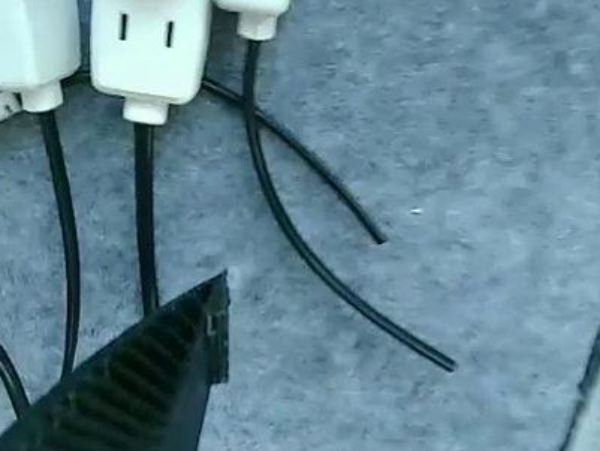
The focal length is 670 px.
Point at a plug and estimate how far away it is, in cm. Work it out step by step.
Position in the image: (150, 5)
Endpoints: (93, 13), (210, 16)
Size in the image = √((210 − 93)² + (16 − 13)²) = 117 px
Real size ≈ 2.9 cm
Distance = focal length × real size ÷ size in the image = 670 × 2.9 ÷ 117 = 16.6 cm
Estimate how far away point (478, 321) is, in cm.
22.2
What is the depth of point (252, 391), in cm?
23.8
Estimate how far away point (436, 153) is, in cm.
20.2
